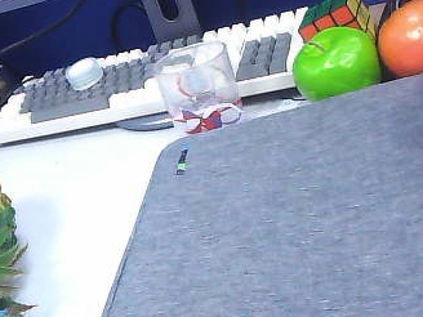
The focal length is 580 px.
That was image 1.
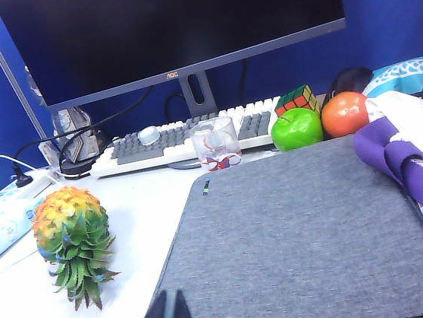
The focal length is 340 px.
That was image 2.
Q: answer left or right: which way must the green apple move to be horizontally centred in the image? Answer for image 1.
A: left
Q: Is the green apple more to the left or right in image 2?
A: right
